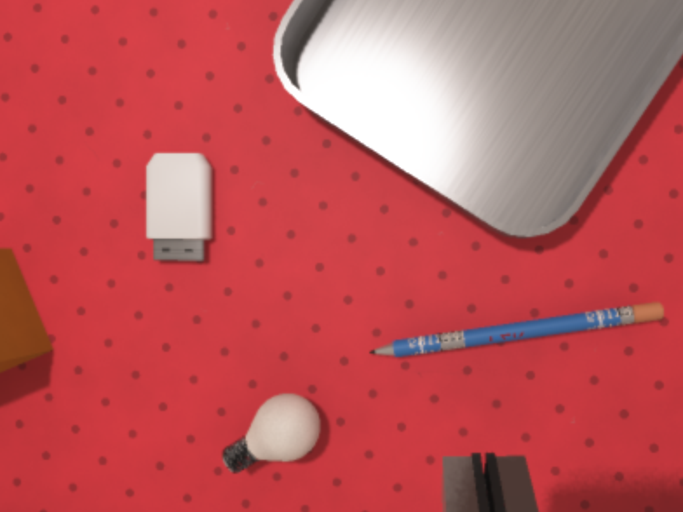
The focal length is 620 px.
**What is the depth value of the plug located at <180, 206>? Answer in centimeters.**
around 30.8 cm

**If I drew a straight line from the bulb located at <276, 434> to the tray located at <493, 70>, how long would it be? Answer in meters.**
around 0.194 m

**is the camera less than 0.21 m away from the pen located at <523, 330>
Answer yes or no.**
no

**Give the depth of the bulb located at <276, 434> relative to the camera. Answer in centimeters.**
around 27.8 cm

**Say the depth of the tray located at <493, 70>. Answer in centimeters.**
around 28.9 cm

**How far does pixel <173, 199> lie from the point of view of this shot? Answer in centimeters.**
around 30.9 cm

